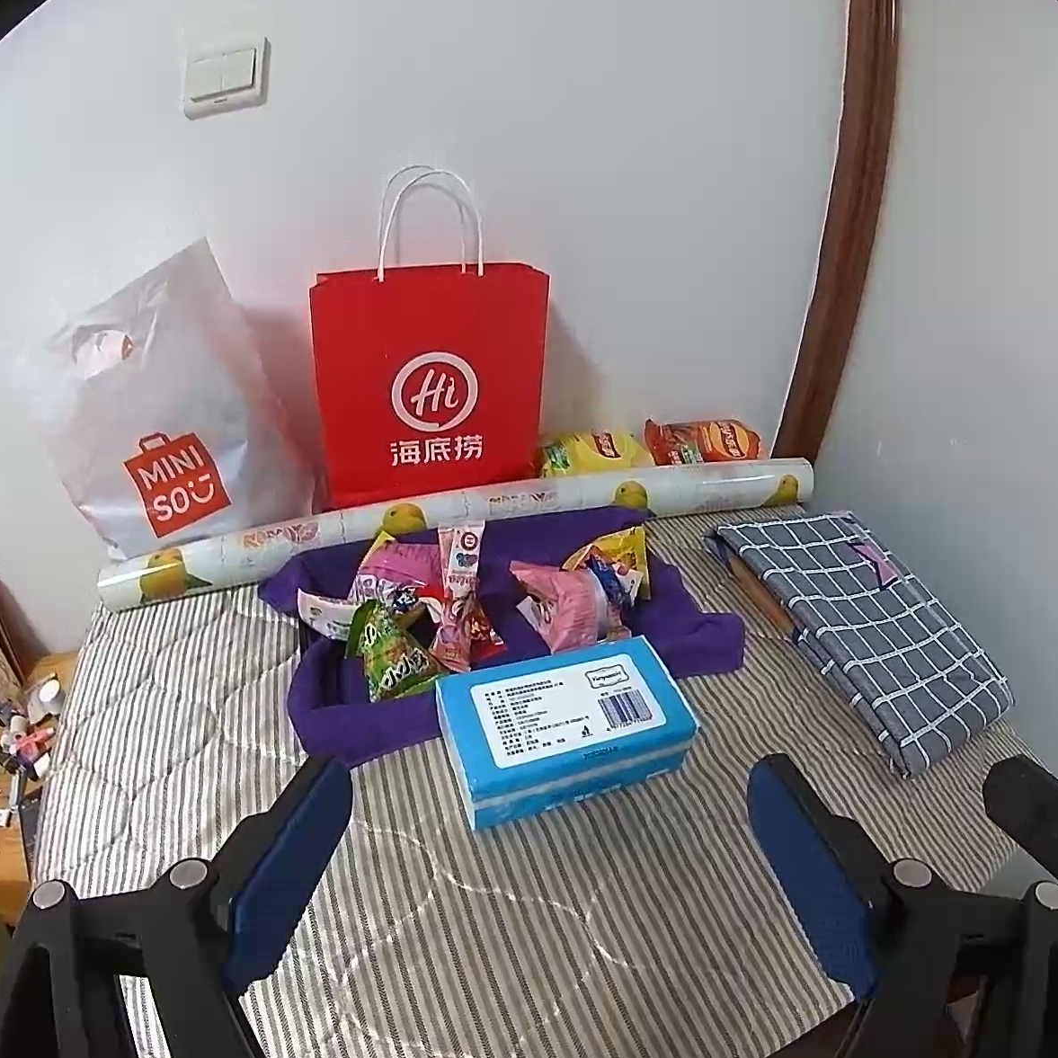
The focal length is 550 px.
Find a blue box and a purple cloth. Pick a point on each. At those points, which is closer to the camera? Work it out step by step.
Blue box: pixel (564, 727), depth ≈ 33.8 cm
Purple cloth: pixel (695, 628), depth ≈ 45.4 cm
Comparison: 33.8 < 45.4
Answer: blue box
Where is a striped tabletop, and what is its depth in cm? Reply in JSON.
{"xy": [470, 929], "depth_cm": 28.6}
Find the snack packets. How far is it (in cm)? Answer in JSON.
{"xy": [463, 602], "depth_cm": 41.1}
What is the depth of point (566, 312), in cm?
60.2
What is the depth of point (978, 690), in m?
0.432
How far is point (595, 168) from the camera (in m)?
0.479
